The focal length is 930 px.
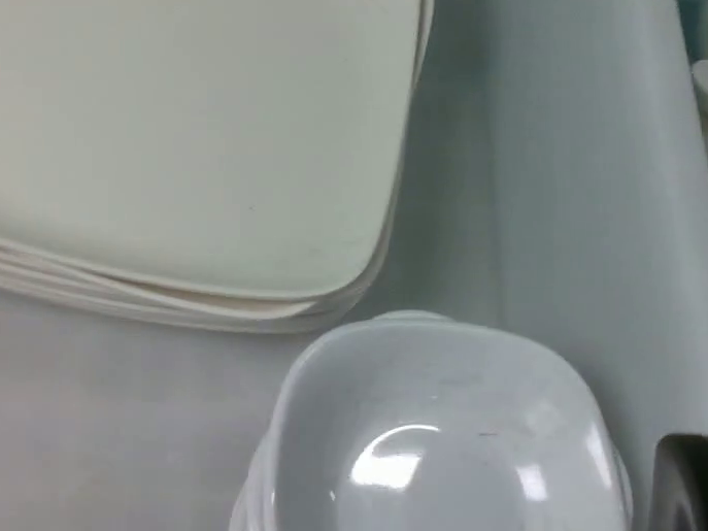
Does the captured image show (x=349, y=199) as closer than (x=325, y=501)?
No

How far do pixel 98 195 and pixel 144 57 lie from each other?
7.6 cm

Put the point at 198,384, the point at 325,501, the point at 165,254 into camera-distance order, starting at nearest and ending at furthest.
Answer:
the point at 325,501
the point at 165,254
the point at 198,384

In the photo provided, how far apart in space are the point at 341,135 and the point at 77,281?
5.22 inches

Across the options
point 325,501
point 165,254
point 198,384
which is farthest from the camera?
point 198,384

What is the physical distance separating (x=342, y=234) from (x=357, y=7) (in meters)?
0.132

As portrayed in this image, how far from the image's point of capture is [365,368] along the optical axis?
12.66 inches

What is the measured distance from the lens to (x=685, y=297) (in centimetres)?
33.6

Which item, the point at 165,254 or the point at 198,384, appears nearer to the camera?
the point at 165,254

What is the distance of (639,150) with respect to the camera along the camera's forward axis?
37.5 centimetres

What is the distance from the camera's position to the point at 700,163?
36.0 cm

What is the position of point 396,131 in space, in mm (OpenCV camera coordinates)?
(19, -61, 420)

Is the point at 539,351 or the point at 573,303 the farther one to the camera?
the point at 573,303

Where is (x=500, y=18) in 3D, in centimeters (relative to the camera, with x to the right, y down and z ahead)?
(8.4, -14.2, 53.0)

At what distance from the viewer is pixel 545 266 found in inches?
17.25

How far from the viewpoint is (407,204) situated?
49.0cm

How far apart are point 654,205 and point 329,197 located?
13.5 centimetres

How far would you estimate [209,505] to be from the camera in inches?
15.65

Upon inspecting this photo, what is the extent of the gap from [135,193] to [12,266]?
0.182 ft

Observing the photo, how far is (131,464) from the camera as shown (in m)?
0.397

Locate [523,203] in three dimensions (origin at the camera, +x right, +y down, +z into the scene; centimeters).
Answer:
(8.6, -3.2, 47.2)

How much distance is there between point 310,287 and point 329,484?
0.085 m

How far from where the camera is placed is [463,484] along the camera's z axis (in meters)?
0.336
